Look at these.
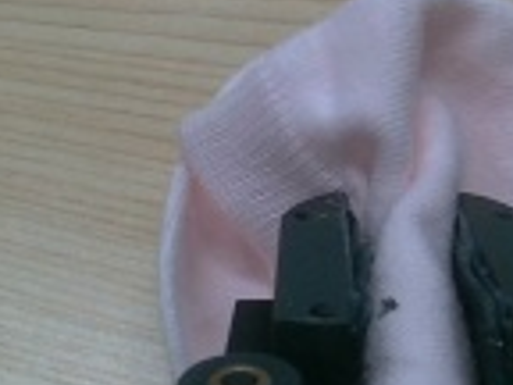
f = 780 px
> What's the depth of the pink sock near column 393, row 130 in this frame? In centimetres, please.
10 cm from the camera.
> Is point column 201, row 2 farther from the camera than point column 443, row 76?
Yes
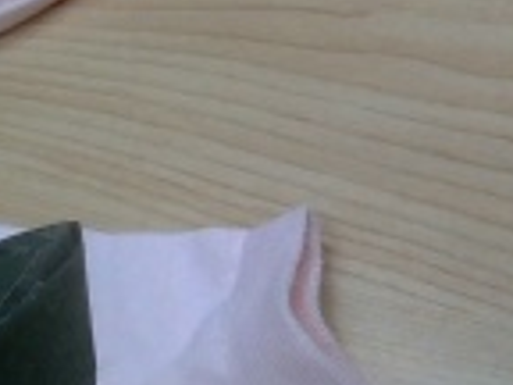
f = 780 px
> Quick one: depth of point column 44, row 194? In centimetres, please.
That's 22 cm.
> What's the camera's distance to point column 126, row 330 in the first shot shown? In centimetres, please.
I'd estimate 12 cm.
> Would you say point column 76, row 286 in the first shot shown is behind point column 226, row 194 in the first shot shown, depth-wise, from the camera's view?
Yes
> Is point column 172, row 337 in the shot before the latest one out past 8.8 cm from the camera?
Yes
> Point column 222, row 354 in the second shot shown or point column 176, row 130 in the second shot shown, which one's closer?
It's point column 222, row 354 in the second shot shown.
